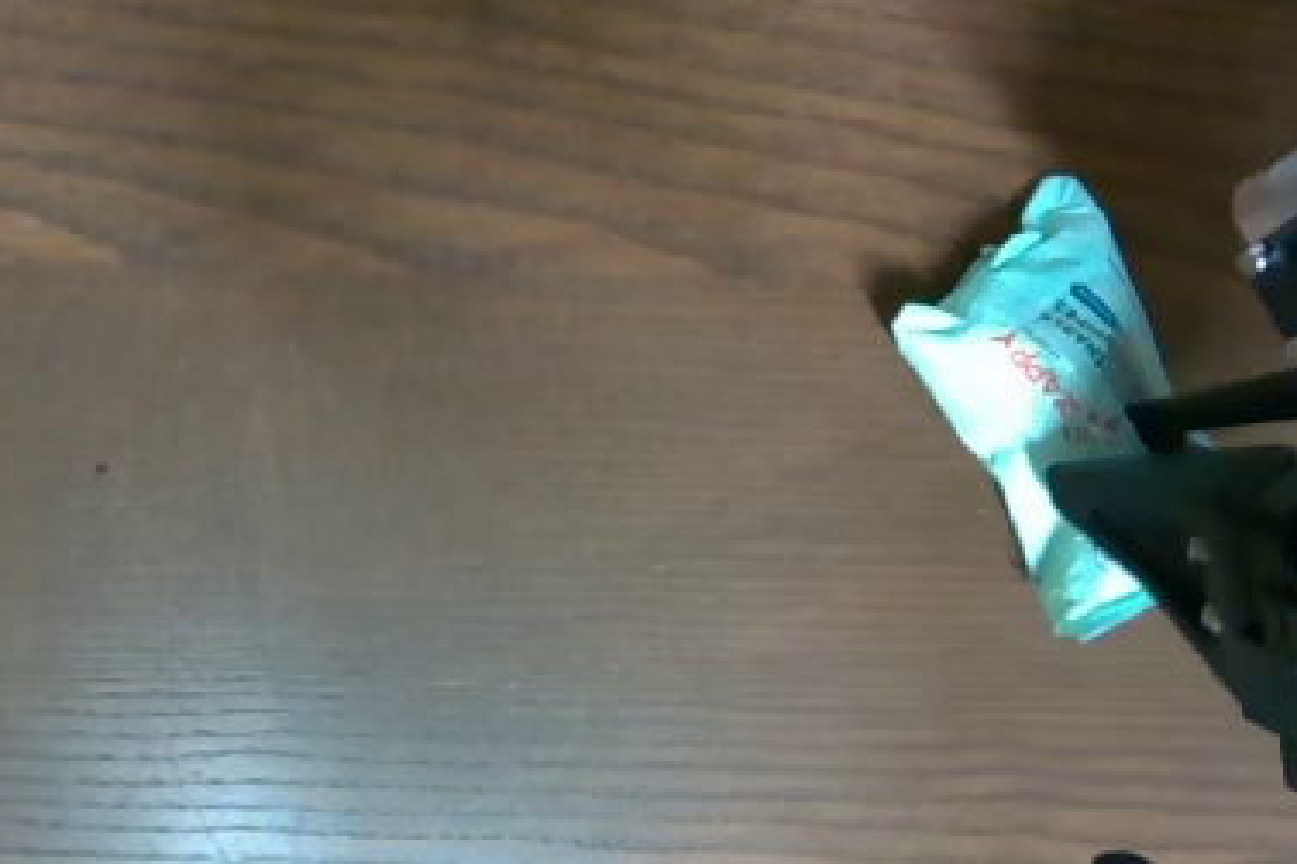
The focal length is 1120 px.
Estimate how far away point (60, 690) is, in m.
0.302
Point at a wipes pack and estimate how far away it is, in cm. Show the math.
Location: (1044, 387)
Opposite edges: (979, 460), (1162, 358)
Size in pixels = sqrt((1162 - 979)^2 + (460 - 358)^2) = 210 px
Real size ≈ 6.1 cm
Distance = focal length * real size / size in pixels = 1120 * 6.1 / 210 = 32.5 cm
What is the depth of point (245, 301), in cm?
30.3
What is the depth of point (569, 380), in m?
0.317
